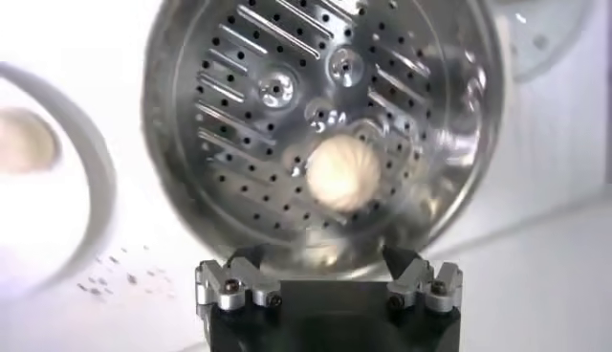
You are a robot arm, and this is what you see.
What's the camera-distance offset of the surface at (481,196) beyond the surface at (181,283) in cm? No need to be exact. Return JSON.
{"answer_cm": 8}
What's the camera-distance offset of the surface at (142,236) beyond the surface at (222,155) in cm? No need to be exact. Return JSON.
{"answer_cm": 15}
Estimate the camera's range to the surface at (98,109). Answer in cm. No need to be exact. Return JSON.
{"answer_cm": 41}
Which lies at the greater depth: the surface at (440,158) or the surface at (557,295)? Return JSON.
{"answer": "surface at (557,295)"}
Estimate, in the real 3D scene, the distance from the surface at (481,196) to the surface at (557,295). Answer in cm. No need to be exact. Return JSON.
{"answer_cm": 19}
what's the real distance the surface at (222,155) to the surface at (440,158)
Answer in cm. No need to be exact. Return JSON.
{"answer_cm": 23}
In three-dimensional space, how far apart are the surface at (181,283) and the surface at (142,236) in cm? No need to be exact. Return JSON.
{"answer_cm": 10}
